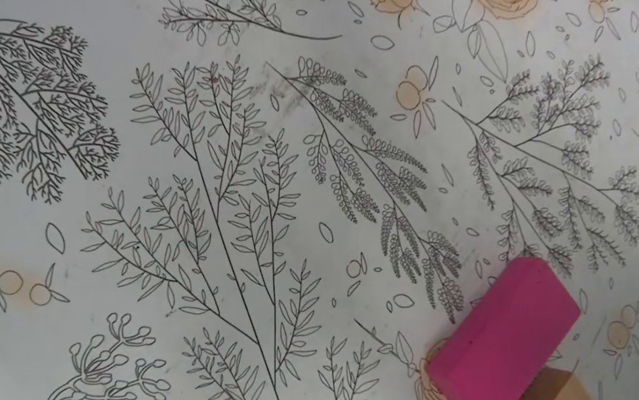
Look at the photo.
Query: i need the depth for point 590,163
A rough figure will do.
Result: 21 centimetres
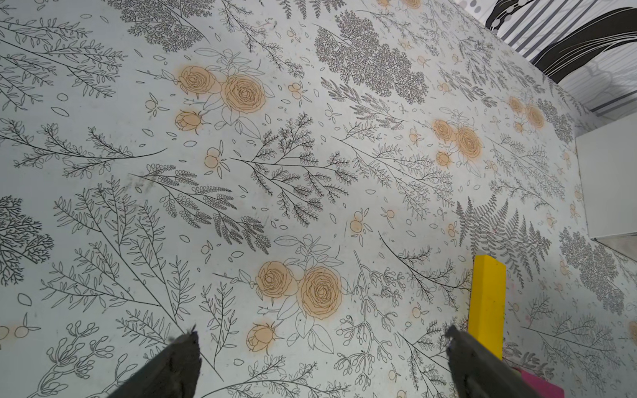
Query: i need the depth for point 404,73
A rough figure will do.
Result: 33 centimetres
